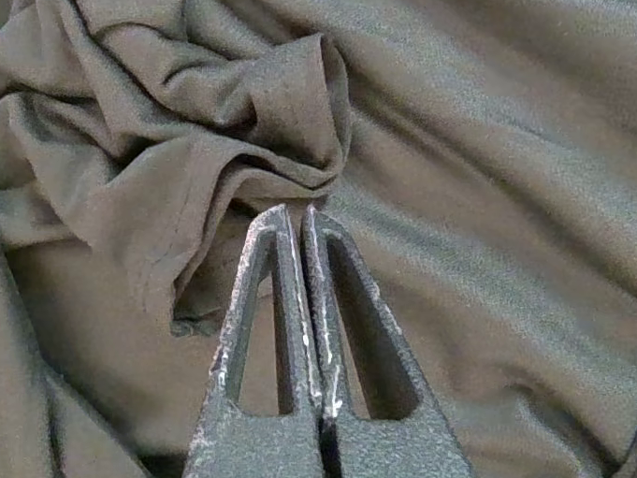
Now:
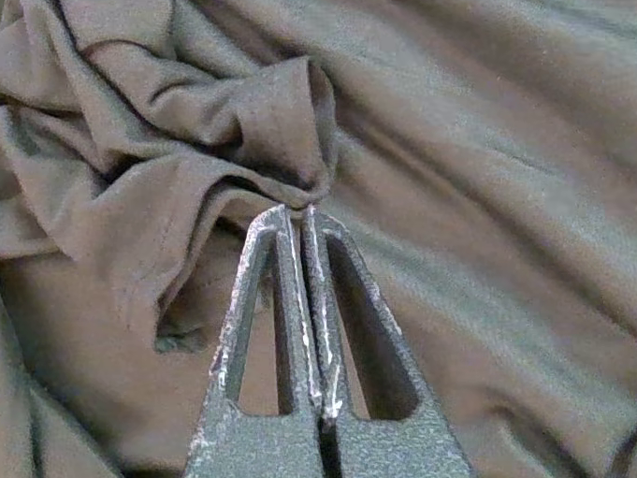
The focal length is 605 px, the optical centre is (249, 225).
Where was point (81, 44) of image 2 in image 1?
[93, 28]
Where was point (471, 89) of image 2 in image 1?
[486, 63]
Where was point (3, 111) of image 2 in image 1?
[16, 98]
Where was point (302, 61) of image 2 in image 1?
[315, 38]
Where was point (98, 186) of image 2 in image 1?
[112, 170]
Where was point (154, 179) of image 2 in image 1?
[168, 161]
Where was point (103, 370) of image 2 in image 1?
[119, 356]
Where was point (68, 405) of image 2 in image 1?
[85, 391]
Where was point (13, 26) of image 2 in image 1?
[24, 13]
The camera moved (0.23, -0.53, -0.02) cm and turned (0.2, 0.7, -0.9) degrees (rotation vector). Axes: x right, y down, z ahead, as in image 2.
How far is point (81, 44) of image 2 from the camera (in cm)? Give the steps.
Same point in image 1: (93, 28)
Lens distortion: small
Corrected for the turn = (93, 28) rotated by (-0.2, -0.7, 0.9) degrees = (88, 27)
Parallax in y = 27 − 44 = -17 px
Pixels from centre = 27 − 225 = -198 px
Depth = (focal length × move down − pixels from centre × move ahead) / parallax = (605 × (-0.53) − (-198) × (-0.02)) / (-17) = (-320.65 − 3.96) / (-17) = -324.61 / (-17) = 19.1 cm
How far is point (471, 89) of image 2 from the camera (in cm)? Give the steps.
Same point in image 1: (486, 63)
Lens distortion: small
Corrected for the turn = (486, 63) rotated by (-0.2, -0.7, 0.9) degrees = (480, 70)
Parallax in y = 70 − 89 = -19 px
Pixels from centre = 70 − 225 = -155 px
Depth = (focal length × move down − pixels from centre × move ahead) / parallax = (605 × (-0.53) − (-155) × (-0.02)) / (-19) = (-320.65 − 3.1) / (-19) = -323.75 / (-19) = 17.0 cm
